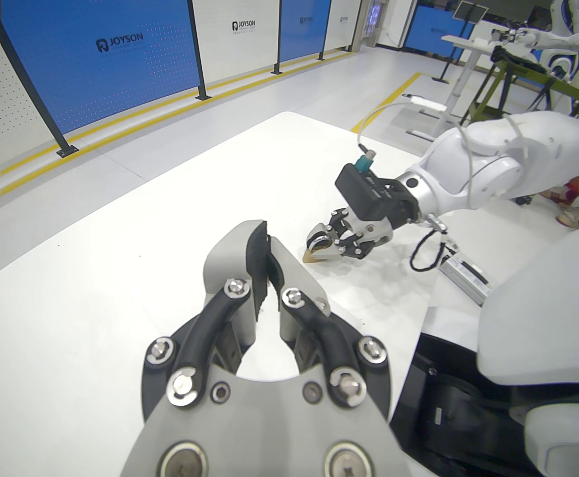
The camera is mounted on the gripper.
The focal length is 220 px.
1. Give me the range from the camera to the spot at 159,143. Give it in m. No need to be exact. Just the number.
1.7
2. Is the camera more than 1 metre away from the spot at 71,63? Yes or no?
Yes
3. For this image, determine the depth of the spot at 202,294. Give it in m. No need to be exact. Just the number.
0.3
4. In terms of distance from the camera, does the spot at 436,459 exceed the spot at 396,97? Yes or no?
No
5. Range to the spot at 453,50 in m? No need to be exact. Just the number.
4.0
